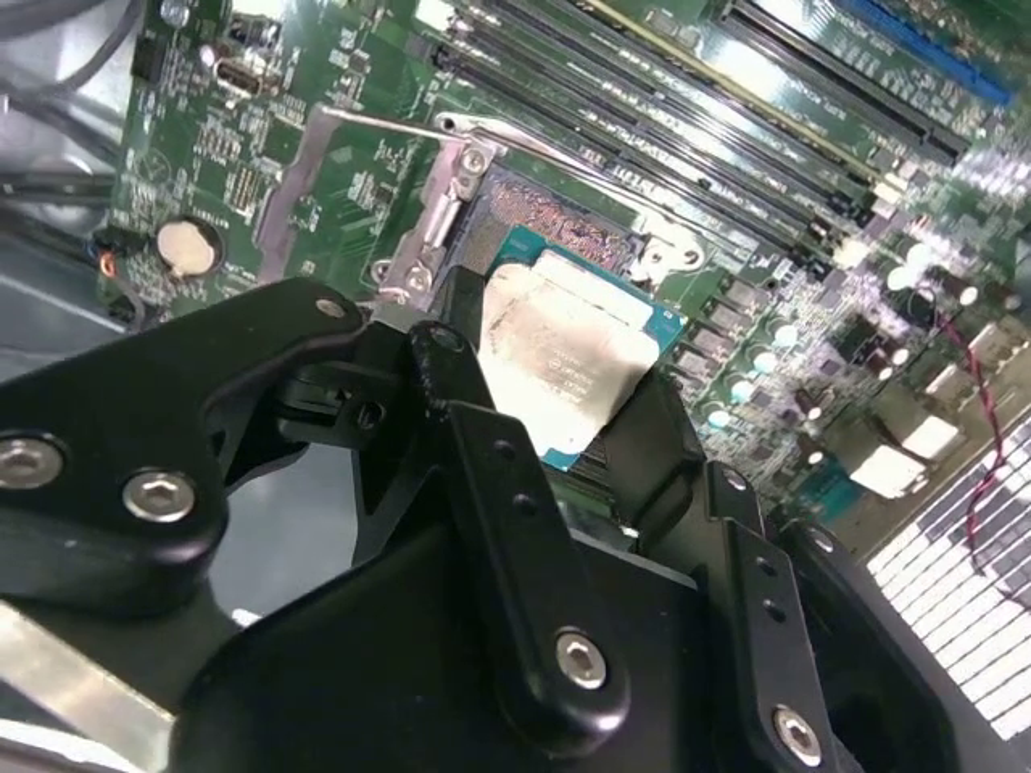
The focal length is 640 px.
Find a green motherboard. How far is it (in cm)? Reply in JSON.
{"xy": [799, 169], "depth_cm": 20.7}
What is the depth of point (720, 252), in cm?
22.4
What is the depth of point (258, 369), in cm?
8.7
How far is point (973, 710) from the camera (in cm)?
8.9
